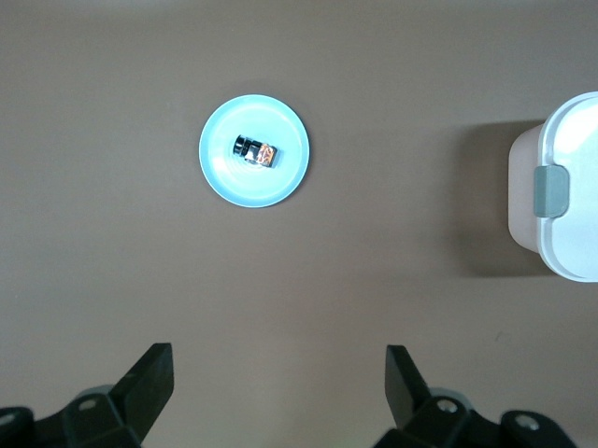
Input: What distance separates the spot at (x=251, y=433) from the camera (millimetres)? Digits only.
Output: 680
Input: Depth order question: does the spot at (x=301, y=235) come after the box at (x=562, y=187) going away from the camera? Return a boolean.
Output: true
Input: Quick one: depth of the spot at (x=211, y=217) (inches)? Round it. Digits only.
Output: 25
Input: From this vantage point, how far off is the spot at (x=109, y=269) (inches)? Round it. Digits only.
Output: 26
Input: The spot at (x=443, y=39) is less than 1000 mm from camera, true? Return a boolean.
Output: true
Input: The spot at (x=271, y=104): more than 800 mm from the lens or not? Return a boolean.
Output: false
